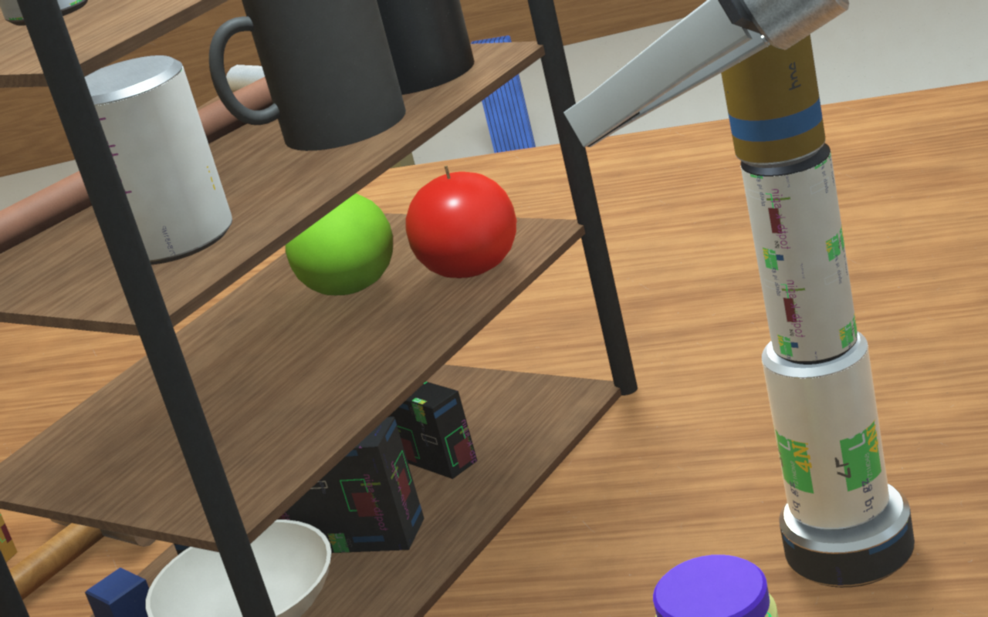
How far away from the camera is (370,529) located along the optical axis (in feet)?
3.856

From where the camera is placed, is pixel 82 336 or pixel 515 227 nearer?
pixel 515 227

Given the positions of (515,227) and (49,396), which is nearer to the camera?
(515,227)

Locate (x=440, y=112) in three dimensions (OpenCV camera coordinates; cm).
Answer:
(-3.7, -13.6, 110.8)

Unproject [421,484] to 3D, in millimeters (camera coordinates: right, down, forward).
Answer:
(-57, 138, 1256)

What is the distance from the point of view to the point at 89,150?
83.1 centimetres

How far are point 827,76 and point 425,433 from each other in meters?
2.909

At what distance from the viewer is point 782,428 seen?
1.013 meters

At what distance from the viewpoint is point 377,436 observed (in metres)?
1.148

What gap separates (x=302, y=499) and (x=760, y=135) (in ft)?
1.514

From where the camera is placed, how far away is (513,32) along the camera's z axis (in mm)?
4651

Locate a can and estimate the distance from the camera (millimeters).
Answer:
[161, 156], 940 millimeters

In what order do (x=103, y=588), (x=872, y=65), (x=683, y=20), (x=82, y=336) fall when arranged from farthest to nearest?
(x=872, y=65), (x=82, y=336), (x=103, y=588), (x=683, y=20)

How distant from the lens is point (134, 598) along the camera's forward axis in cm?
115.9

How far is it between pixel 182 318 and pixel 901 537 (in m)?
0.476

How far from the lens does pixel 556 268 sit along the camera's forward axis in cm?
157.8

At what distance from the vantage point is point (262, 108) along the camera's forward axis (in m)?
1.181

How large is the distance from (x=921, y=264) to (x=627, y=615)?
514mm
